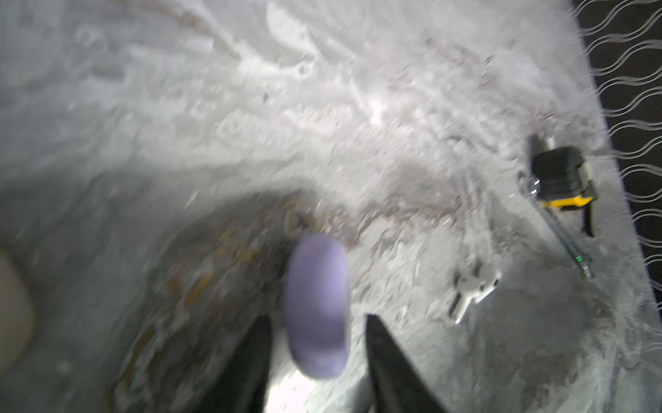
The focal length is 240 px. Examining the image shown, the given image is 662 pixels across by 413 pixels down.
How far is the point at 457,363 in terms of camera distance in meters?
0.174

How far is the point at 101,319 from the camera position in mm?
80

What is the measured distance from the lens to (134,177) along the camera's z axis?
88 millimetres

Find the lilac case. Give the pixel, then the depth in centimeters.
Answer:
(316,308), 8.5 centimeters

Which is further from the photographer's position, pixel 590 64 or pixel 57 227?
pixel 590 64

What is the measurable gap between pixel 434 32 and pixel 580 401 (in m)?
0.365

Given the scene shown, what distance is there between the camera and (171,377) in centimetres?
8.9

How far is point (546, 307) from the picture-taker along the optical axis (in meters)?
0.253

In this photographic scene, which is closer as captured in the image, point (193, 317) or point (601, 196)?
point (193, 317)

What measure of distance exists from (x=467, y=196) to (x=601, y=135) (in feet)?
1.534

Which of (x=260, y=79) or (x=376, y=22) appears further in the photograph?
(x=376, y=22)

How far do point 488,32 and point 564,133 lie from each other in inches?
7.81

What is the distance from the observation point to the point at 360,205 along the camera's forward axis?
0.144 m

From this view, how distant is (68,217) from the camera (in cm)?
7.7

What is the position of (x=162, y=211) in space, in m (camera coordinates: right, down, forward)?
(-0.066, 0.002, 0.092)

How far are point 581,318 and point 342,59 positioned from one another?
37.4cm

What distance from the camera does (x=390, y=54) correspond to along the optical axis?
173 mm

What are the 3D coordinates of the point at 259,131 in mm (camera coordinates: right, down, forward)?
(-35, -35, 115)
